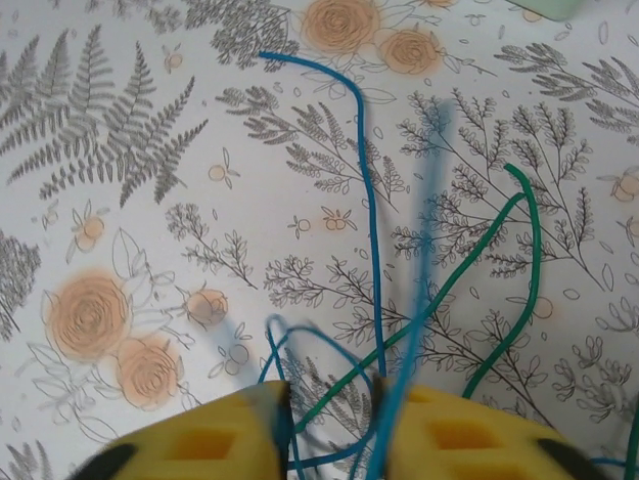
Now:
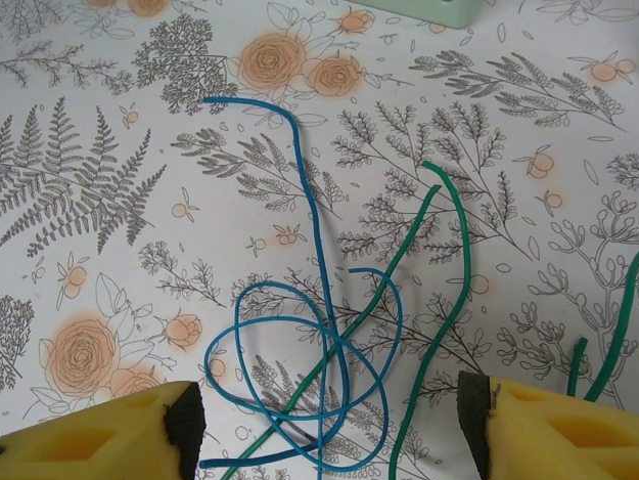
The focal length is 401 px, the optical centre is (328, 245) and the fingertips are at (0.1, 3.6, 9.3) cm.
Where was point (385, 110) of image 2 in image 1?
[462, 98]
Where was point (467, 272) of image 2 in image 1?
[533, 293]
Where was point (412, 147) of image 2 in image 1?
[487, 145]
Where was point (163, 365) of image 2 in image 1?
[179, 342]
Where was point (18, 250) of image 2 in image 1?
[30, 188]
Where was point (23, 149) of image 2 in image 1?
[47, 77]
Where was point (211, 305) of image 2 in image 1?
[240, 284]
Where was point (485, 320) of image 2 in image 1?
[543, 348]
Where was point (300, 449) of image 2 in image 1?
[322, 458]
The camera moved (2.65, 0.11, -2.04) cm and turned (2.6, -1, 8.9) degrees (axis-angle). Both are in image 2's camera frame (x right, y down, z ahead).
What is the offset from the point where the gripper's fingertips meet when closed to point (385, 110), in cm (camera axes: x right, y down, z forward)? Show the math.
Match in image 1: (462, 98)
Lens distortion: small
Without the rotation = (462, 98) rotated by (-2.6, 1, -8.9) degrees = (445, 98)
Disparity in x = 445 - 385 = 60 px
Pixels from centre = 445 - 328 = 117 px
Depth = (focal length · move right - pixels from centre · move ahead) / disparity = (401 · 2.65 - 117 · (-2.04)) / 60 = (1062.65 - (-238.68)) / 60 = 1301.33 / 60 = 21.7 cm
Right of the camera = (x - centre x) · depth / focal length = (385 - 328) · 21.7 / 401 = 3.1 cm
Down from the camera = (y - centre y) · depth / focal length = (110 - 245) · 21.7 / 401 = -7.3 cm
From the fingertips = (right, down, depth) - fingertips = (3.1, -7.3, 21.7) - (0.1, 3.6, 9.3) = (3.0, -10.9, 12.4) cm
Between the fingers? no
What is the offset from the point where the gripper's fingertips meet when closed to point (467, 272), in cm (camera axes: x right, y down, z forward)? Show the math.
Match in image 1: (533, 293)
Lens distortion: small
Without the rotation = (533, 293) rotated by (-2.6, 1, -8.9) degrees = (549, 279)
Disparity in x = 549 - 467 = 82 px
Pixels from centre = 549 - 328 = 221 px
Depth = (focal length · move right - pixels from centre · move ahead) / disparity = (401 · 2.65 - 221 · (-2.04)) / 82 = (1062.65 - (-450.84)) / 82 = 1513.49 / 82 = 18.5 cm
Right of the camera = (x - centre x) · depth / focal length = (467 - 328) · 18.5 / 401 = 6.4 cm
Down from the camera = (y - centre y) · depth / focal length = (272 - 245) · 18.5 / 401 = 1.2 cm
From the fingertips = (right, down, depth) - fingertips = (6.4, 1.2, 18.5) - (0.1, 3.6, 9.3) = (6.3, -2.4, 9.2) cm
Between the fingers? no
